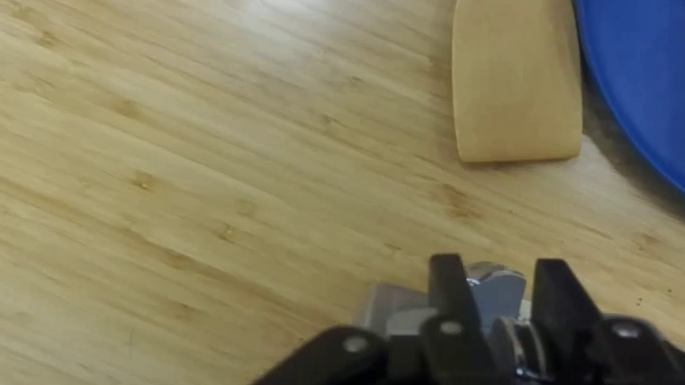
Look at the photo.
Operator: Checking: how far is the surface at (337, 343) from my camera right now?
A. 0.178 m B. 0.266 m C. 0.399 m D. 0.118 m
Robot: D.
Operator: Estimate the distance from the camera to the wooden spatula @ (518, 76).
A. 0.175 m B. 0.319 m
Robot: B.
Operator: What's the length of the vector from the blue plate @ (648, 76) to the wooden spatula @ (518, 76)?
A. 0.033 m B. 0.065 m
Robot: B.
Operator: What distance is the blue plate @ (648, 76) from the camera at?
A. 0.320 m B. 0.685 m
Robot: A.
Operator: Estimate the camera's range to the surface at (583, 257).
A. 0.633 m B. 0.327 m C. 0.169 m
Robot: B.
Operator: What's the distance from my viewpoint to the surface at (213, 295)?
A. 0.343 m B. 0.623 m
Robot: A.
